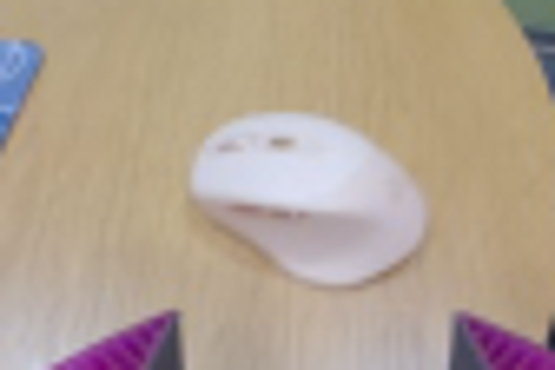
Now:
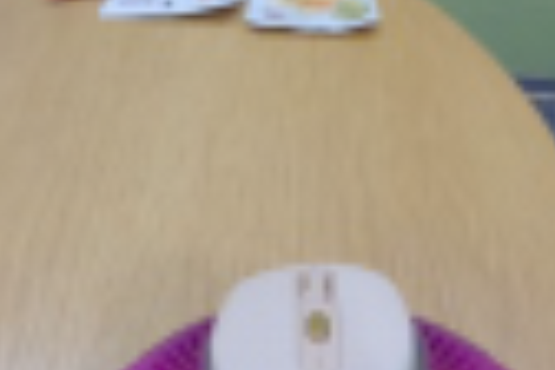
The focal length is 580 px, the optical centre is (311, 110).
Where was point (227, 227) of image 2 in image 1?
[290, 56]
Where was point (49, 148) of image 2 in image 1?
[153, 11]
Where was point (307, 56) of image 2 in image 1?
out of view
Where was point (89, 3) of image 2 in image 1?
out of view
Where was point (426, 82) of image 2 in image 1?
out of view
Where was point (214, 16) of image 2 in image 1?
out of view
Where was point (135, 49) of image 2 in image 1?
out of view
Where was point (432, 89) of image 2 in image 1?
out of view
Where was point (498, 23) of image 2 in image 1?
out of view
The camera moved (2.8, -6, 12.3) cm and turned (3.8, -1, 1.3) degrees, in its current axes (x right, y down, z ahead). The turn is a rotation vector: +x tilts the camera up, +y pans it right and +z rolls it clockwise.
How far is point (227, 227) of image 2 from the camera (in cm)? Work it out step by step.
In image 1: (290, 56)
Lens distortion: small
Corrected for the turn = (290, 56) rotated by (-3.8, 1, -1.3) degrees = (299, 95)
Parallax in y = 95 - 227 = -132 px
Pixels from centre = 95 - 110 = -15 px
Depth = (focal length * move down - pixels from centre * move ahead) / parallax = (580 * (-6) - (-15) * 12.3) / (-132) = (-3480 - (-184.5)) / (-132) = -3295.5 / (-132) = 25.0 cm
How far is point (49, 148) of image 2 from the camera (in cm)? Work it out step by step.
In image 1: (153, 11)
Lens distortion: too large to triangulate
Estimated depth ≈ 27.3 cm
